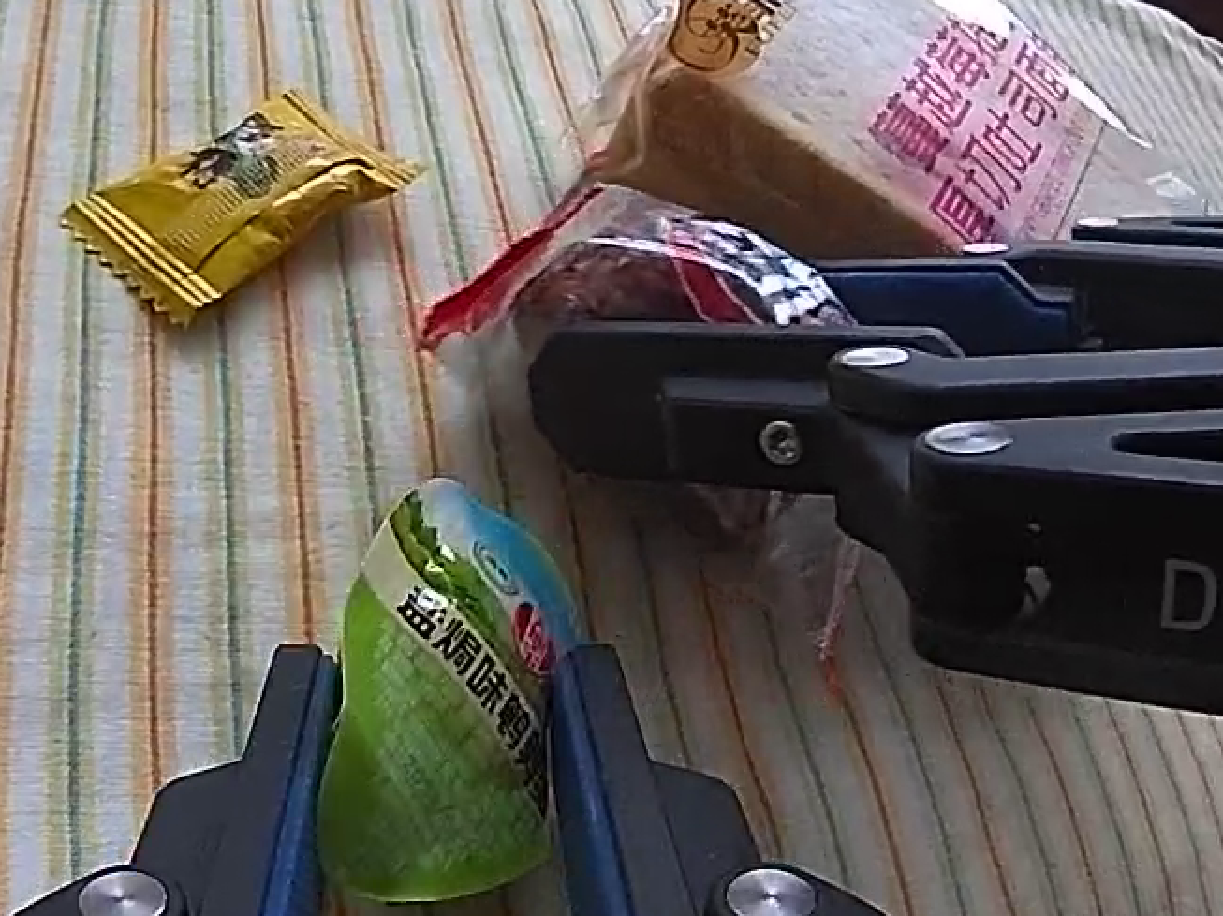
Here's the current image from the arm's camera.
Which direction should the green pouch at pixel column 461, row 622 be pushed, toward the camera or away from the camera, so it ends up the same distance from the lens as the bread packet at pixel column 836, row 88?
away from the camera

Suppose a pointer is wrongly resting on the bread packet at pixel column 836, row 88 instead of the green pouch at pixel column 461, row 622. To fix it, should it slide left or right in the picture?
left

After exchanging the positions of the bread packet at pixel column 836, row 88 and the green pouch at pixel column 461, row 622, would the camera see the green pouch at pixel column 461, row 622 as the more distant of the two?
yes

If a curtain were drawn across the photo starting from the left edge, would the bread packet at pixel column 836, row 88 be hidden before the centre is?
no

